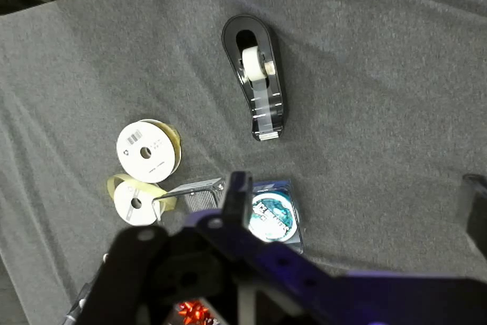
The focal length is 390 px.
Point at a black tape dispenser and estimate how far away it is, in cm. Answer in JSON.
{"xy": [250, 39], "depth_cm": 52.5}
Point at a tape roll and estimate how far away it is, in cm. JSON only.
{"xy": [132, 193], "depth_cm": 63.8}
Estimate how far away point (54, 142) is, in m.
0.661
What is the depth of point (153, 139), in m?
0.602
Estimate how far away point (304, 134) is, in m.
0.563
